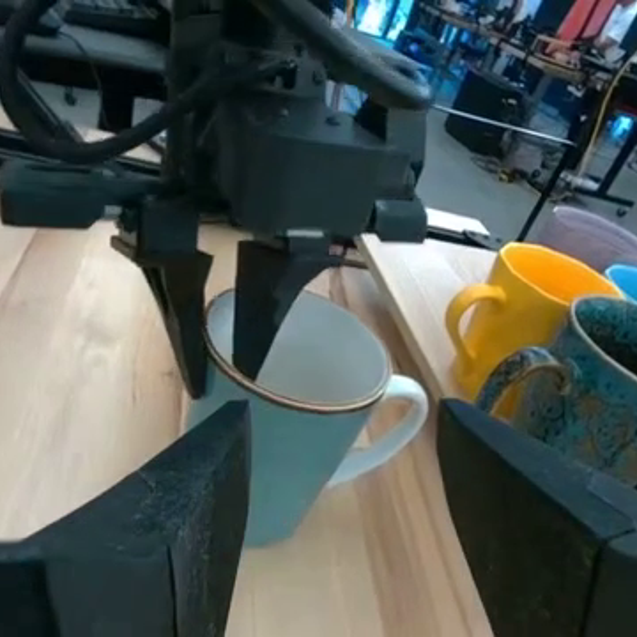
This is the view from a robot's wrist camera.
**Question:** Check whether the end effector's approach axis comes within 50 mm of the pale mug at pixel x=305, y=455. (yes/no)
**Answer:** No.

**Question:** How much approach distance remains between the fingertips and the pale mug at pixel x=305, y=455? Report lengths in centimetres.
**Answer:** 13.0 cm.

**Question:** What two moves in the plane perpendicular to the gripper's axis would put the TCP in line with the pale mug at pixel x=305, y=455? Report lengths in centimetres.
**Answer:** Left 0.7 cm; down 9.4 cm.

